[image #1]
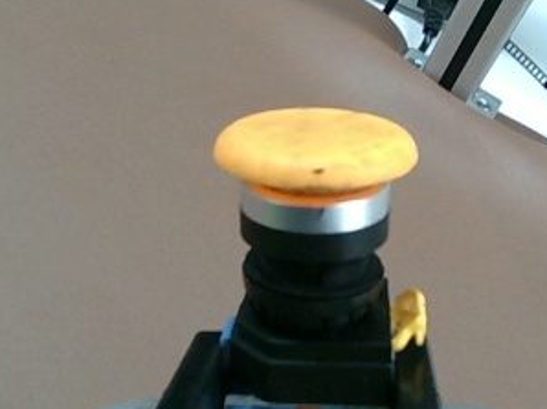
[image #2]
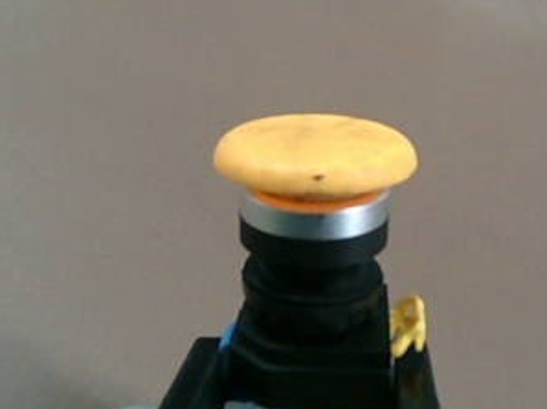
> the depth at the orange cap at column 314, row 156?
approx. 13.2cm
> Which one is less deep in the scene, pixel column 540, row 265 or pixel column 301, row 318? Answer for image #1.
pixel column 301, row 318
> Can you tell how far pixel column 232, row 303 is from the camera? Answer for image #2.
approx. 25.0cm
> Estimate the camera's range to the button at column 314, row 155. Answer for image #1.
approx. 13.2cm
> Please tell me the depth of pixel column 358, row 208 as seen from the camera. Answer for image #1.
approx. 13.6cm
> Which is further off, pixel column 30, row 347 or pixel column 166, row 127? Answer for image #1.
pixel column 166, row 127
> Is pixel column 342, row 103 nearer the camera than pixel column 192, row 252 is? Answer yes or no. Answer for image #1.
no
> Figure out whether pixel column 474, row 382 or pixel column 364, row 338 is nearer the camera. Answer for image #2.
pixel column 364, row 338
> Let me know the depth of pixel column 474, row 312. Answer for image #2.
approx. 26.3cm
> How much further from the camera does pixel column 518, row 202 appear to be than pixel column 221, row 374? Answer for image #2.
approx. 15.9cm
